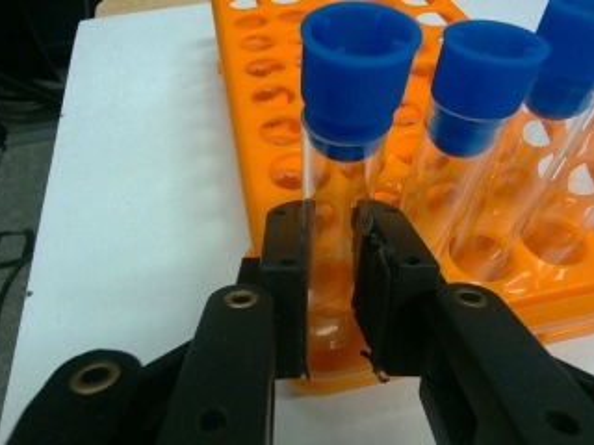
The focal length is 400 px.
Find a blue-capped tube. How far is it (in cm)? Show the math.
Position in the image: (450, 167)
Edges: (407, 214), (505, 24)
Size in the image = sqrt((505 - 407)**2 + (214 - 24)**2) = 214 px
True size ~ 3.9 cm
Depth = focal length * true size / size in the image = 400 * 3.9 / 214 = 7.3 cm
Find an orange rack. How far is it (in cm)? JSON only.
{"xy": [576, 299], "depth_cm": 10.9}
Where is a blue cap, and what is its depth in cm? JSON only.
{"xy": [593, 30], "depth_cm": 6.2}
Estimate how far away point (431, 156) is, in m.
0.07
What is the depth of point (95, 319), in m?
0.16
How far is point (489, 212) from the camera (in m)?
0.10
